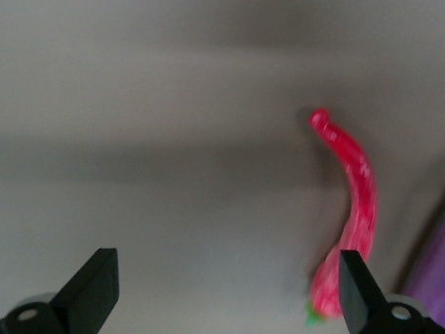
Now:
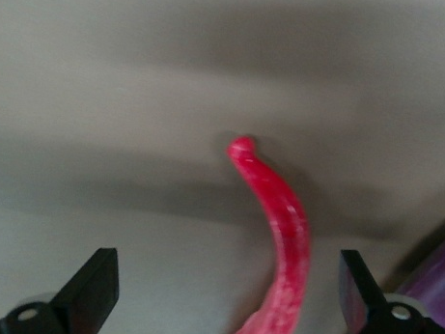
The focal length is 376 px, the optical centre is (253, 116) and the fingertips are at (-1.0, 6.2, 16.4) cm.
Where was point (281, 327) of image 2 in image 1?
[360, 250]
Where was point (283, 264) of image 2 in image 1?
[357, 202]
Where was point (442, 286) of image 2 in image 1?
out of view
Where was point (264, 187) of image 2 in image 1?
[340, 146]
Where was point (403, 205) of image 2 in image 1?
[443, 144]
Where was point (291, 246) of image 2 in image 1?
[363, 188]
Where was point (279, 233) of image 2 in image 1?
[353, 179]
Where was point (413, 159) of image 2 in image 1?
out of view
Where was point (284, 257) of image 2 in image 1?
[357, 197]
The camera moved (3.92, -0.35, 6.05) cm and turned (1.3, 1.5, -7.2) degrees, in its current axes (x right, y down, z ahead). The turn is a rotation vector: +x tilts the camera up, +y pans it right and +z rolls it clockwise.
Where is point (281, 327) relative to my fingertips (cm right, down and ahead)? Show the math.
Same point in image 1: (360, 250)
Lens distortion: small
Corrected for the turn = (360, 250) rotated by (-1.3, -1.5, 7.2) degrees = (332, 271)
Disparity in y = 271 - 327 = -56 px
Pixels from centre = 271 - 116 = 155 px
Depth = (focal length * move down - pixels from centre * move ahead) / disparity = (376 * (-0.35) - 155 * 6.05) / (-56) = (-131.6 - 937.75) / (-56) = -1069.35 / (-56) = 19.1 cm
Right of the camera ≈ 1.5 cm
Down from the camera ≈ 10.9 cm
Offset = (right, down, depth) - fingertips = (1.5, 10.9, 19.1) - (-1.0, 6.2, 16.4) = (2.5, 4.7, 2.7) cm
Between the fingers? no
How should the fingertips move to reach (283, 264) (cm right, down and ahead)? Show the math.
Same point in image 1: (357, 202)
Lens distortion: small
Corrected for the turn = (357, 202) rotated by (-1.3, -1.5, 7.2) degrees = (335, 222)
Disparity in x = 335 - 283 = 52 px
Pixels from centre = 335 - 253 = 82 px
Depth = (focal length * move right - pixels from centre * move ahead) / disparity = (376 * 3.92 - 82 * 6.05) / 52 = (1473.92 - 496.1) / 52 = 977.82 / 52 = 18.8 cm
Right of the camera = (x - centre x) * depth / focal length = (283 - 253) * 18.8 / 376 = 1.5 cm
Down from the camera = (y - centre y) * depth / focal length = (264 - 116) * 18.8 / 376 = 7.4 cm
Offset = (right, down, depth) - fingertips = (1.5, 7.4, 18.8) - (-1.0, 6.2, 16.4) = (2.5, 1.2, 2.4) cm
Between the fingers? no
